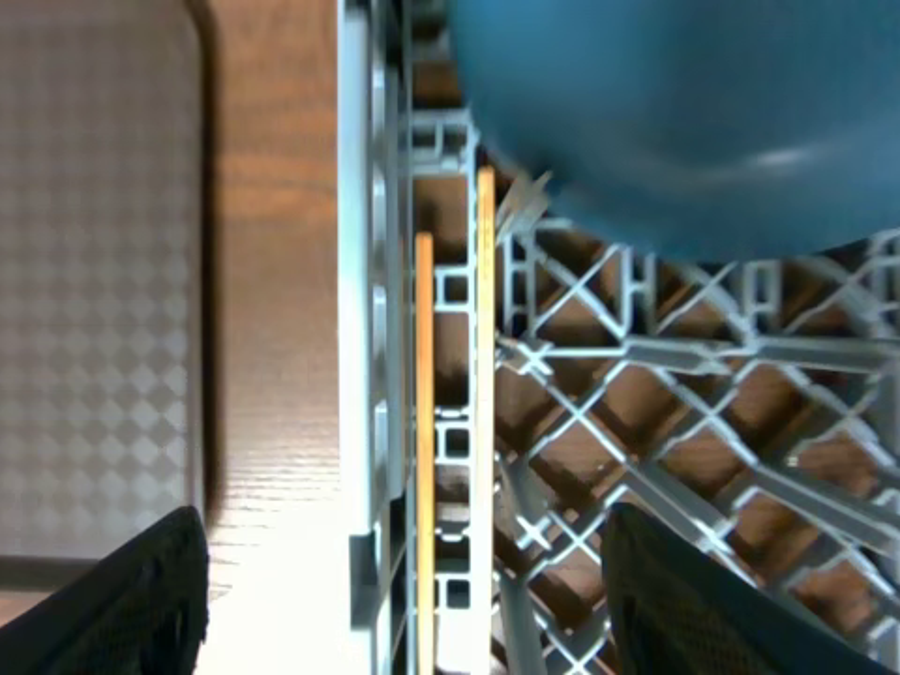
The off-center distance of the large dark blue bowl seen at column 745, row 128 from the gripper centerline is 9.8 centimetres right.
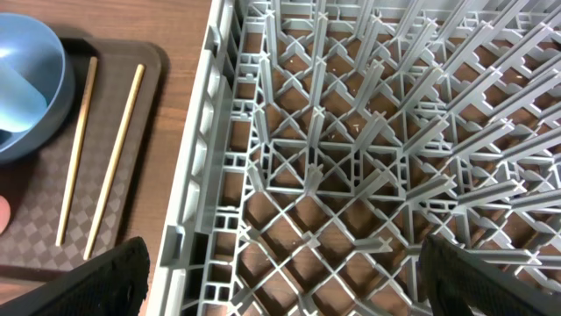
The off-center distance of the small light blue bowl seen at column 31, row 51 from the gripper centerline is 31.9 centimetres left.
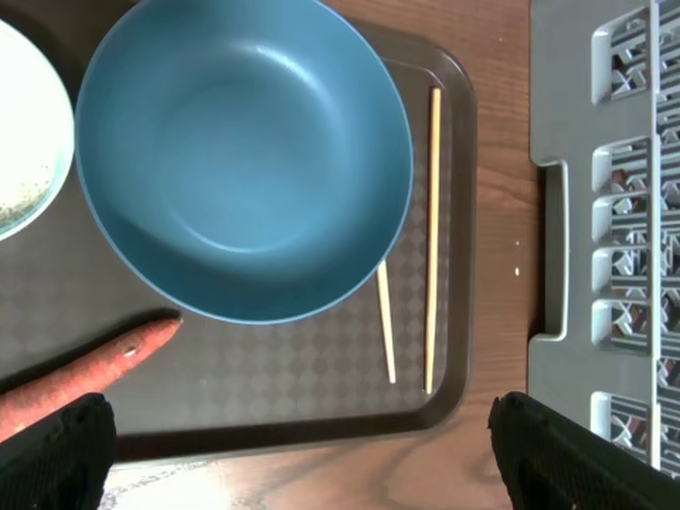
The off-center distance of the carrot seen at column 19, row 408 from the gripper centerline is 14.5 centimetres left.
